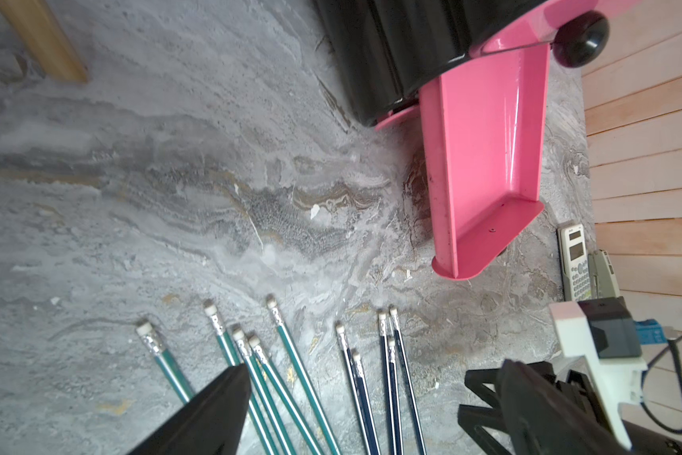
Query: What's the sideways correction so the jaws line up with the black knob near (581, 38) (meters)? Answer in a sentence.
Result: The left/right displacement of the black knob near (581, 38) relative to the tool tip is 0.134m to the right.
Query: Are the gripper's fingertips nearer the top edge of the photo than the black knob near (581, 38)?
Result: No.
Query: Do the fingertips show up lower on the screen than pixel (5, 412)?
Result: No.
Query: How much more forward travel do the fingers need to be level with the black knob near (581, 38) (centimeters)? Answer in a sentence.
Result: Depth-wise, along the approach, the black knob near (581, 38) lies in front of the fingers by 14.1cm.
